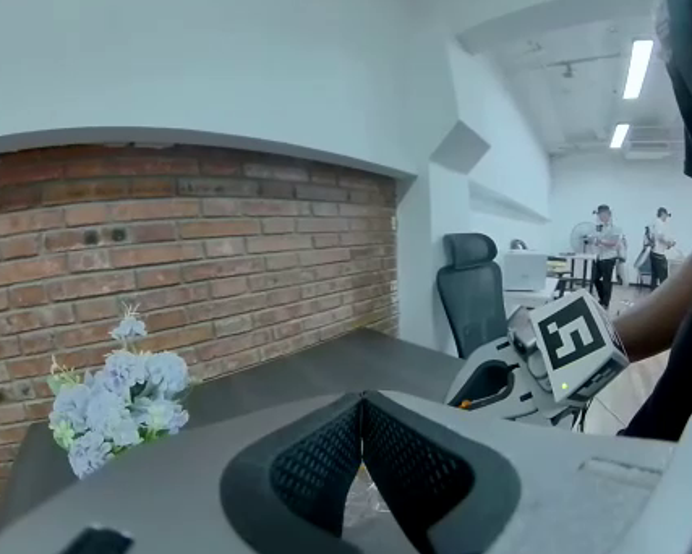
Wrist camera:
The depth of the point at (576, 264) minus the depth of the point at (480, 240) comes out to 84 inches.
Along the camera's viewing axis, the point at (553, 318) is 7 inches out.
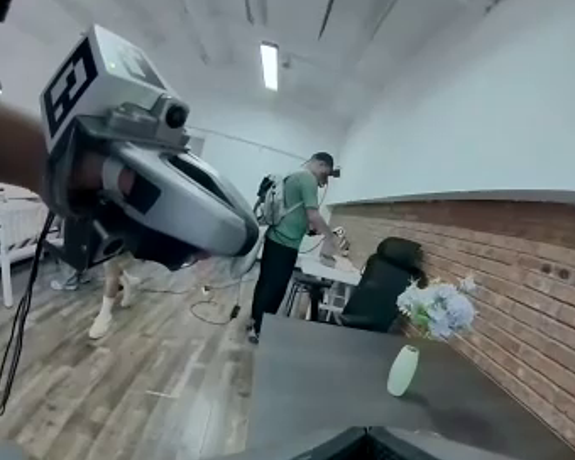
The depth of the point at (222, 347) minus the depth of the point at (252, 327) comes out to -13 inches.
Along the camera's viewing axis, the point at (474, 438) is 13 inches out.
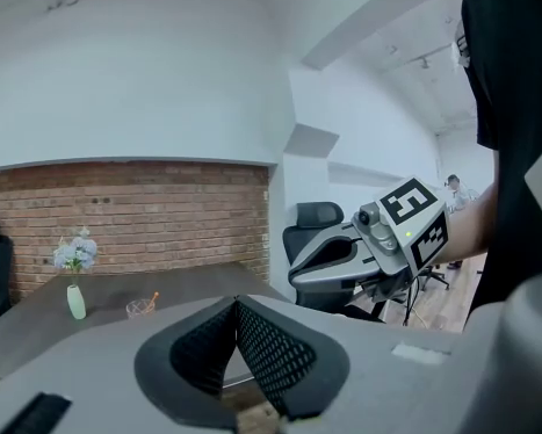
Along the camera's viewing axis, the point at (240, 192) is 46 inches out.
